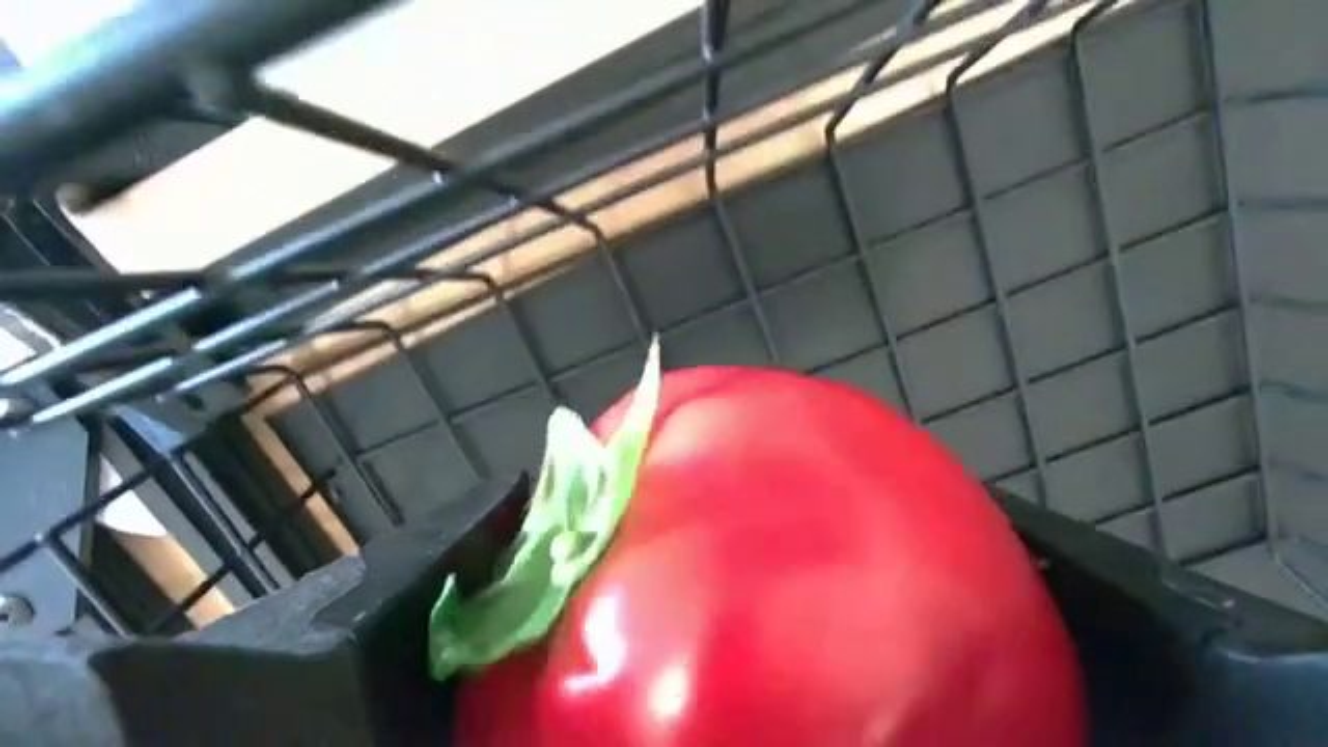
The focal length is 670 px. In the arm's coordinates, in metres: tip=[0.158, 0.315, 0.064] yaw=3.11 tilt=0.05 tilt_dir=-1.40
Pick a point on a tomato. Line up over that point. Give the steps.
Tomato: at (781, 561)
Going straight down, the gripper lands at: (731, 497)
Error right in the picture ≈ 0.003 m
Error up in the picture ≈ 0.013 m, after correcting for the viewing angle (in raw pixels, the point is below the landing spot)
Picture right, in the arm's axes = (cos(yaw), sin(yaw)) = (cos(3.11), sin(3.11)) = (-1.000, 0.032)
Picture up, in the arm's axes = (-sin(yaw), cos(yaw)) = (-0.032, -1.000)
Move = error right × picture right + error up × picture up = 0.003 × (-1.000, 0.032) + 0.013 × (-0.032, -1.000) = (-0.003, -0.013) m
Goal = tip + move = (0.158, 0.315) + (-0.003, -0.013) = (0.155, 0.302) m
Length of the move = √((-0.003)² + (-0.013)²) = 0.013 m
Lined up before moving (within 0.02 m)? 0.013 < 0.02, so yes
